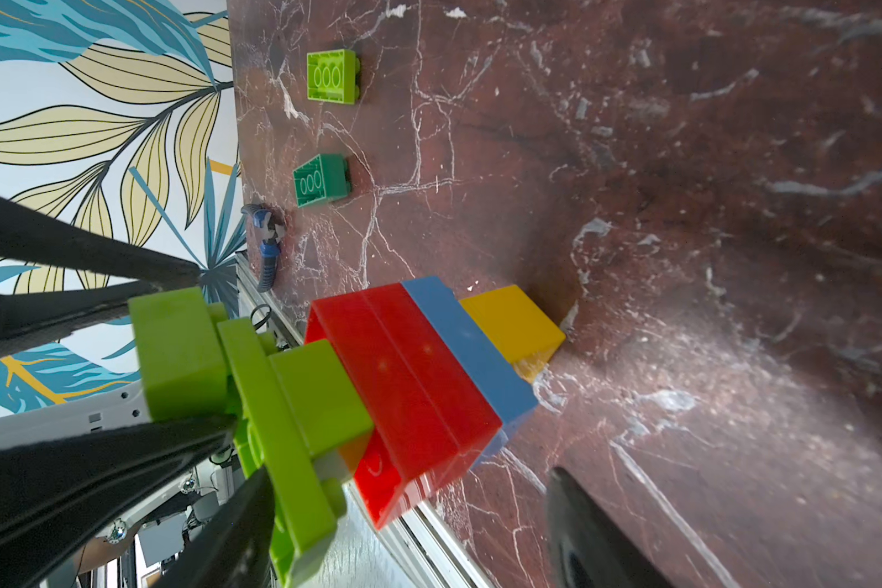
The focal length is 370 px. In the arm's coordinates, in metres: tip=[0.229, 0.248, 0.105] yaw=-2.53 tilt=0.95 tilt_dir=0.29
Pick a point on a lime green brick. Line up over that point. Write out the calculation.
Lime green brick: at (179, 351)
Spot straight below the gripper: (410, 486)
Error right in the picture ≈ -0.050 m
Error up in the picture ≈ 0.028 m
Picture right, in the arm's axes = (cos(yaw), sin(yaw)) = (cos(-2.53), sin(-2.53)) = (-0.819, -0.574)
Picture up, in the arm's axes = (-sin(yaw), cos(yaw)) = (0.574, -0.819)
Move = error right × picture right + error up × picture up = -0.050 × (-0.819, -0.574) + 0.028 × (0.574, -0.819) = (0.057, 0.006) m
Goal = tip + move = (0.229, 0.248) + (0.057, 0.006) = (0.286, 0.254) m
Distance to move = √(0.057² + 0.006²) = 0.057 m
Lined up before the move (within 0.02 m)? 0.057 ≥ 0.02, so no
